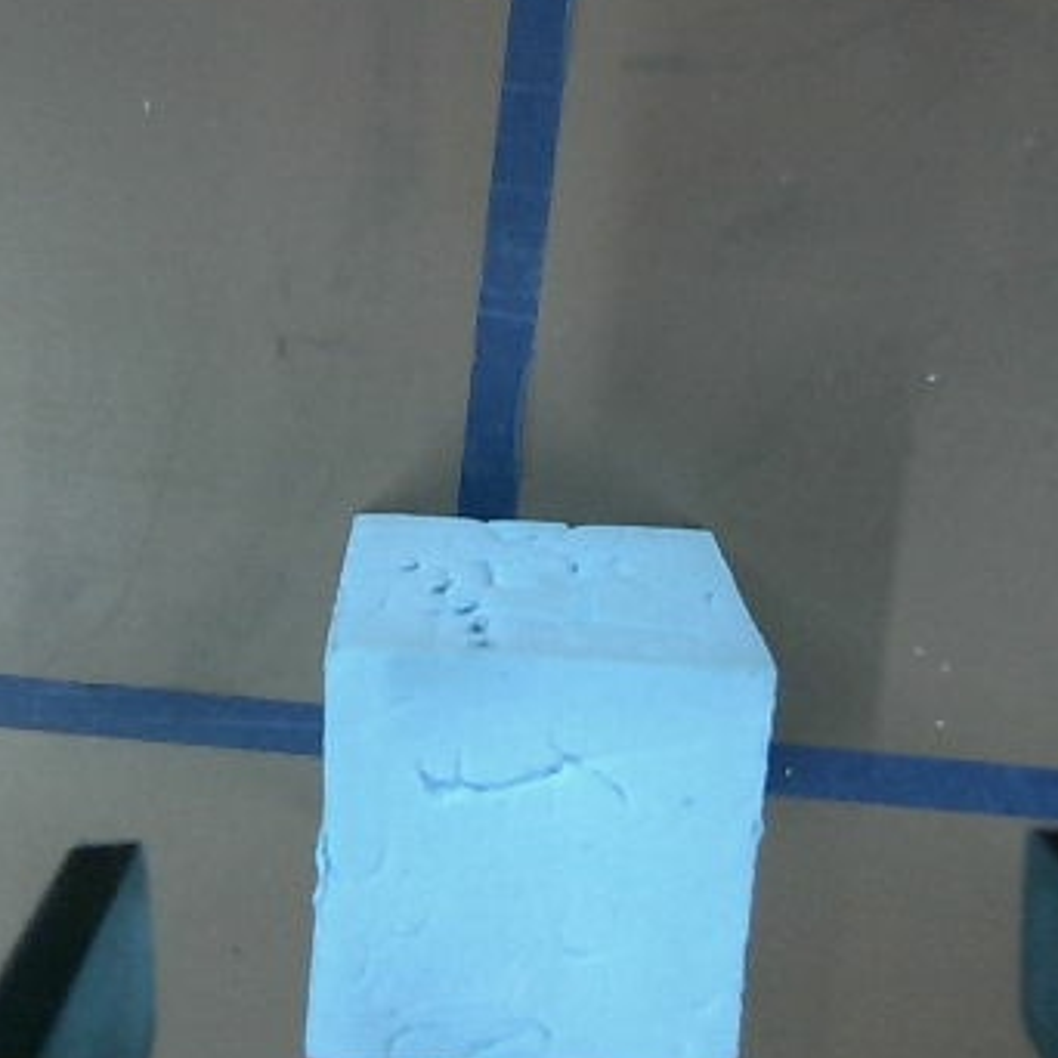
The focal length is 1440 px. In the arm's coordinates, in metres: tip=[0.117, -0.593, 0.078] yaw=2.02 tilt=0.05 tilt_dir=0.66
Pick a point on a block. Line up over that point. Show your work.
Block: pixel (549, 691)
Going straight down, the gripper lands at: (558, 754)
Offset right in the picture ~ -0.001 m
Offset up in the picture ~ 0.009 m
Picture right, in the arm's axes = (cos(yaw), sin(yaw)) = (cos(2.02), sin(2.02)) = (-0.434, 0.901)
Picture up, in the arm's axes = (-sin(yaw), cos(yaw)) = (-0.901, -0.434)
Move = offset right * picture right + offset up * picture up = -0.001 * (-0.434, 0.901) + 0.009 * (-0.901, -0.434) = (-0.008, -0.005) m
New position = tip + move = (0.117, -0.593) + (-0.008, -0.005) = (0.109, -0.598) m
Distance to move = sqrt((-0.008)**2 + (-0.005)**2) = 0.009 m
Lined up to begin with (within 0.02 m)? 0.009 < 0.02, so yes
